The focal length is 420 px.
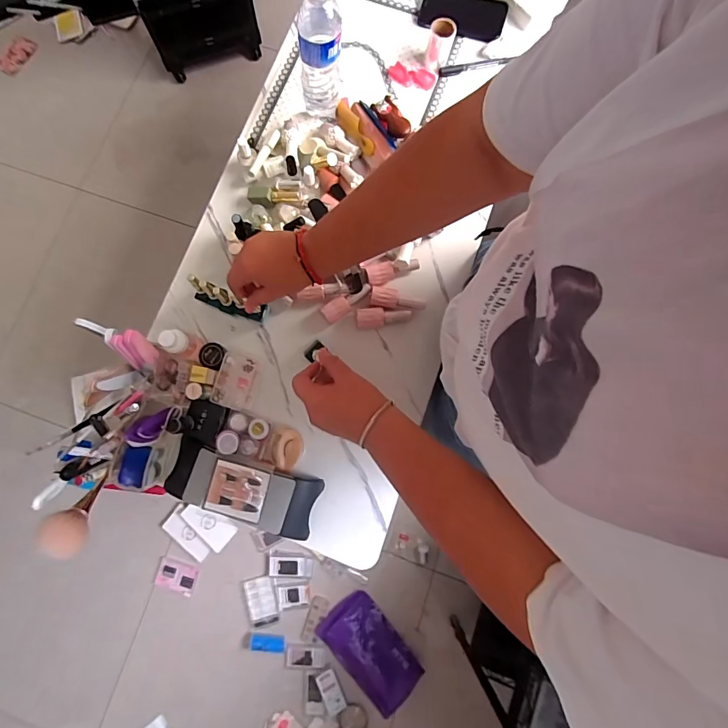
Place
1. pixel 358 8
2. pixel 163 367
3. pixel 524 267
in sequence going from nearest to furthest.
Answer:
pixel 524 267, pixel 163 367, pixel 358 8

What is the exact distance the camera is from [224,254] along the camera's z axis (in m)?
0.660

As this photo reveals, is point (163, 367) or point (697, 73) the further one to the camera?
point (163, 367)

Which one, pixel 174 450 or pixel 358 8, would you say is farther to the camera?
pixel 358 8

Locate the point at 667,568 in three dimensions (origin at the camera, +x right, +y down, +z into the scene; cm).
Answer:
(14.6, 9.8, 23.3)

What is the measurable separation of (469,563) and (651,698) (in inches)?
6.15

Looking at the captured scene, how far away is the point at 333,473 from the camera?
637 millimetres

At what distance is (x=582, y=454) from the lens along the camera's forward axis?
24.4 cm

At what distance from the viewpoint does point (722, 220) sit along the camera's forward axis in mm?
190

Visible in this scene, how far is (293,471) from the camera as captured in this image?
2.052 feet

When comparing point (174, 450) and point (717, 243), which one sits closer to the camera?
point (717, 243)

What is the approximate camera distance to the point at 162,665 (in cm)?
125.7

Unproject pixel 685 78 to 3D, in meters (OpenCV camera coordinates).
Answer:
(0.152, -0.138, 0.203)

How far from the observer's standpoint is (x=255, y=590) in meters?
1.300

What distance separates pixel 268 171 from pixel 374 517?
22.10 inches

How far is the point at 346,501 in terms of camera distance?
0.636m

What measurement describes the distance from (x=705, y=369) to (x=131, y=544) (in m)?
1.444

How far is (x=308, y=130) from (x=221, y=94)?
3.865 ft

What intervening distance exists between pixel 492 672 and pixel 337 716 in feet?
1.530

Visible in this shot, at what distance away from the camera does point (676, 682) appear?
23.2cm

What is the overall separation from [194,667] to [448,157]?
4.939 ft

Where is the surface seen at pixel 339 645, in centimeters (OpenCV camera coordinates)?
(-8.3, 78.2, 127.0)

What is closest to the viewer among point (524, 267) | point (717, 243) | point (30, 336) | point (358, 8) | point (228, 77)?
point (717, 243)
